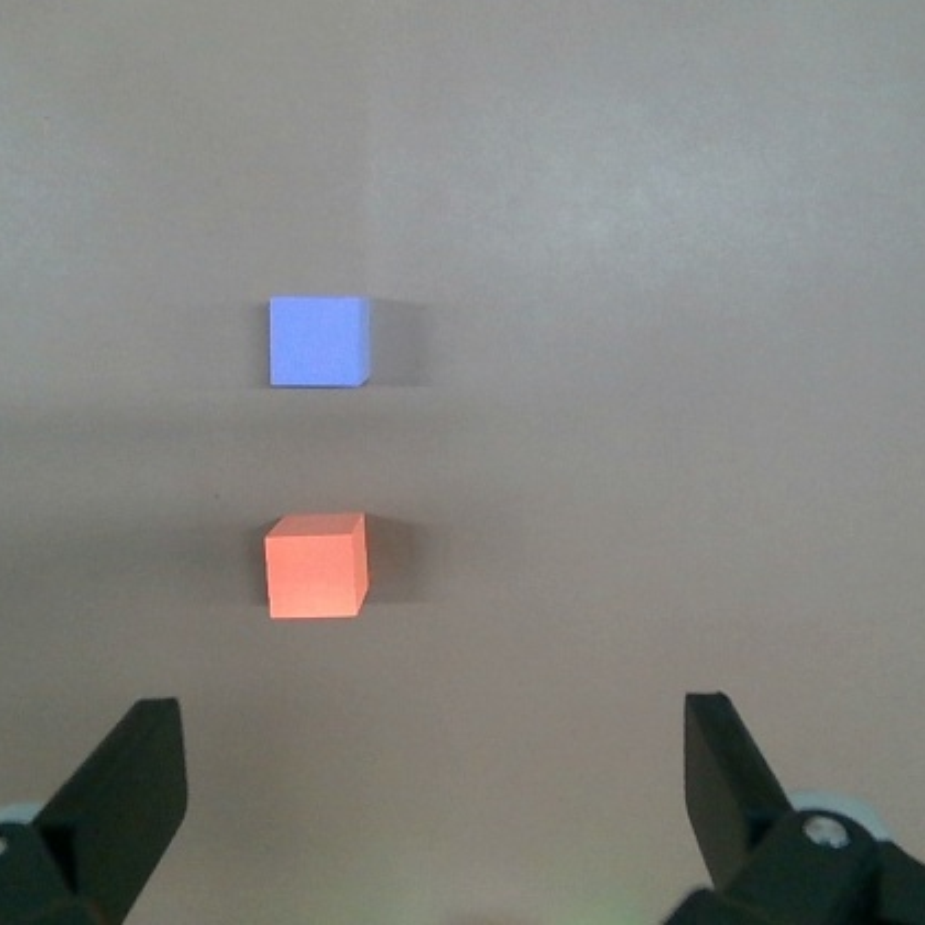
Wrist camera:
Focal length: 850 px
Query: How much is the width of the orange block located at <317, 552>? No need to be exact.
Result: 7 cm
Query: Width of the blue block located at <317, 330> please. No need to be exact.
Result: 7 cm
Query: Could you estimate how far the orange block located at <317, 552> is from the camera? No need to be exact.
Result: 60 cm
